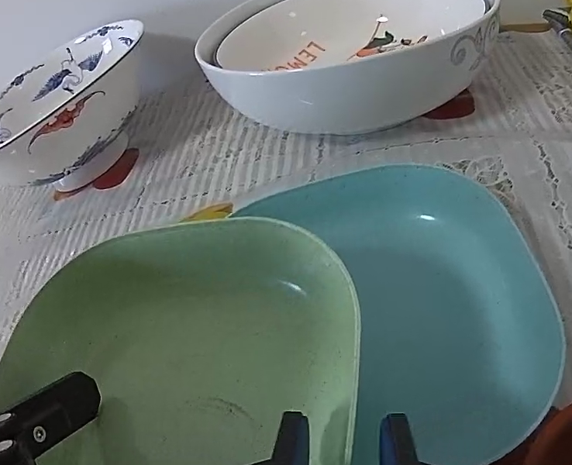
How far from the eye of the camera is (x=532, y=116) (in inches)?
10.35

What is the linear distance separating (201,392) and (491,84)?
272 mm

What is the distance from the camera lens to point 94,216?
32.0 centimetres

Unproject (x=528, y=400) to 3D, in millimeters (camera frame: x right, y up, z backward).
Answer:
(78, -53, -132)

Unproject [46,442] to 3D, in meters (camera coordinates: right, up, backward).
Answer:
(-0.084, -0.067, -0.136)

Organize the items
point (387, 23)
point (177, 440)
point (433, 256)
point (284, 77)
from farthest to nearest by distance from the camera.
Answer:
point (387, 23), point (284, 77), point (433, 256), point (177, 440)

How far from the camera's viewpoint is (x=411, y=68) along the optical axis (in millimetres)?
221

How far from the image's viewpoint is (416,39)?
33.2 cm

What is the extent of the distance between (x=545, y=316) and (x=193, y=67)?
0.39m

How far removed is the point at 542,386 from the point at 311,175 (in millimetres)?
174

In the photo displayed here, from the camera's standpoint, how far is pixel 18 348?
0.557 feet

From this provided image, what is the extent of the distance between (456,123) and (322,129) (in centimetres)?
8.3

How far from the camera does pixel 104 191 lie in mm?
339

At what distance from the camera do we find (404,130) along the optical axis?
0.927ft

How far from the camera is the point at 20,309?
279mm

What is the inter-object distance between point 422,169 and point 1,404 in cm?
20.4

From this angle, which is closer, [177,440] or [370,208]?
[177,440]

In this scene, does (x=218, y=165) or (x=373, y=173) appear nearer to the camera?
(x=373, y=173)

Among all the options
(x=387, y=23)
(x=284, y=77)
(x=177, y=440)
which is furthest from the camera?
(x=387, y=23)

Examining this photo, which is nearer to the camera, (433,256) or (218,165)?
(433,256)

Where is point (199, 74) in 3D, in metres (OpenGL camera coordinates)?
(-0.084, 0.152, -0.433)

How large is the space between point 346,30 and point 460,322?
0.876 ft

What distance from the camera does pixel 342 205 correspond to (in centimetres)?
22.4
